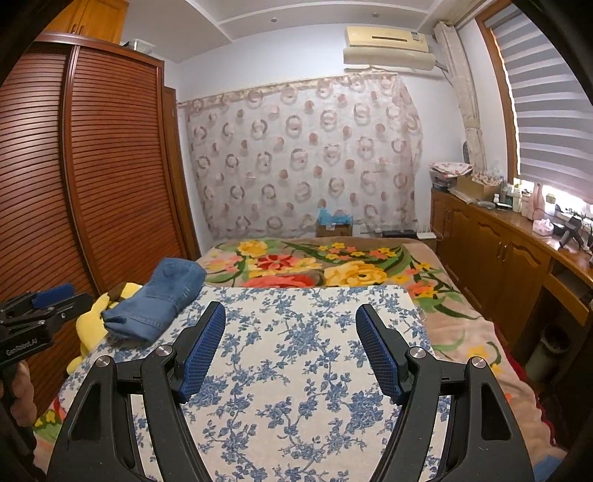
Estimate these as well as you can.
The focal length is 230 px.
How far from the spot at pixel (311, 125) is the spot at pixel (302, 316), in m?
About 1.91 m.
What's the range from the camera to the spot at pixel (123, 194), in m?
About 0.89 m.
Depth to the spot at pixel (275, 353), please. Measure in m.
About 0.35 m.
How far is it from the spot at pixel (337, 190) over to the spot at pixel (123, 194), in m?
About 1.75 m.
